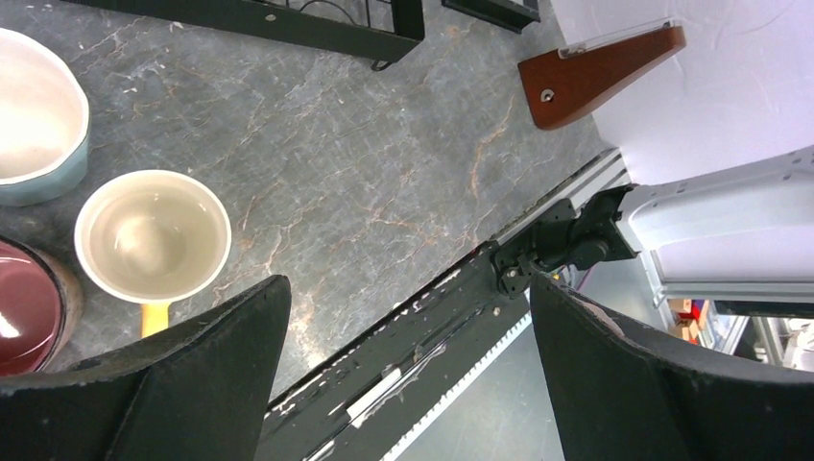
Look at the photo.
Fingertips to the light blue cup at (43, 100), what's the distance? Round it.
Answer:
Distance is 11 inches.
